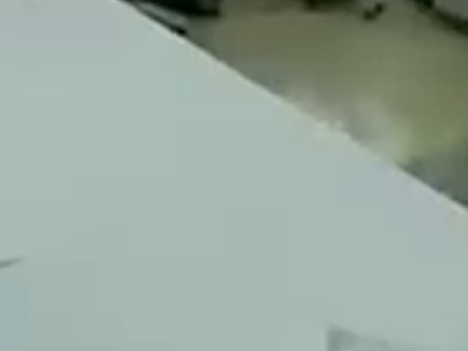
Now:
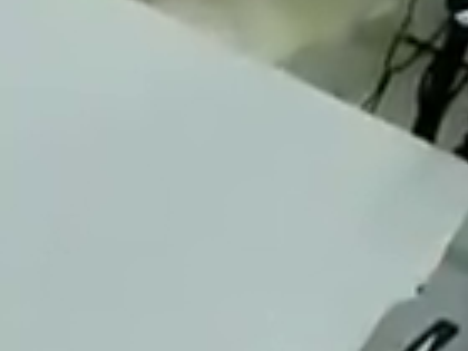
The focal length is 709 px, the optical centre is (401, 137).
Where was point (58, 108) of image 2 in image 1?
[189, 191]
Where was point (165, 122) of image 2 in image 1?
[297, 217]
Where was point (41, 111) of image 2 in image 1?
[171, 193]
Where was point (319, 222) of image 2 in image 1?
[448, 333]
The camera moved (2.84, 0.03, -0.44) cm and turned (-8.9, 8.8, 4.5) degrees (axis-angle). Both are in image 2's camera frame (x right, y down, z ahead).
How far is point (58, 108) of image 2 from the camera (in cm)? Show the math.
Match in image 1: (189, 191)
Lens distortion: too large to triangulate
Estimated depth ≈ 61.0 cm
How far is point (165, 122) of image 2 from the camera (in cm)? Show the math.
Match in image 1: (297, 217)
Lens distortion: too large to triangulate
Estimated depth ≈ 64.6 cm
